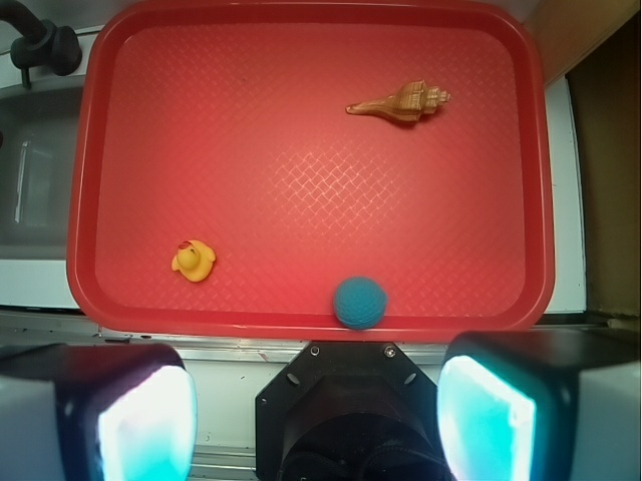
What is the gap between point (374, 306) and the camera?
258 millimetres

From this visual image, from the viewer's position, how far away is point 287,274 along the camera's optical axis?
28.6 cm

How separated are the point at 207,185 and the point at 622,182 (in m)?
0.356

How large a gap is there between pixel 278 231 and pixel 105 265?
16.0 centimetres

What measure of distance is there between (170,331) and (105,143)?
0.186 m

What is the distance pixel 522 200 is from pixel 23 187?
0.484 meters

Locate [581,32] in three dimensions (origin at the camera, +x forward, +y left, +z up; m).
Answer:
(0.222, -0.211, 0.163)

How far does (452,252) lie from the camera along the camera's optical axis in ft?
0.933

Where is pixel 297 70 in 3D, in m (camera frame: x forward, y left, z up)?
(0.300, 0.007, 0.161)

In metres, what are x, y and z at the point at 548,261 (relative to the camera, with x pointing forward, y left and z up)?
(0.264, -0.202, -0.013)

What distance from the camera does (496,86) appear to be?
292 millimetres

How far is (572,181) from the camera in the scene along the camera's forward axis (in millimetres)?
293

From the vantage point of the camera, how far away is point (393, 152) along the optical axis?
0.958 ft

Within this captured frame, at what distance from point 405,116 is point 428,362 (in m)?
0.212

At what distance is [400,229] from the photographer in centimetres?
28.7

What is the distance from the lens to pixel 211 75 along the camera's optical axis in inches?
11.95

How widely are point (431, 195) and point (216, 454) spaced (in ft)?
0.978

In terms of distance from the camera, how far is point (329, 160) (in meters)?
0.293
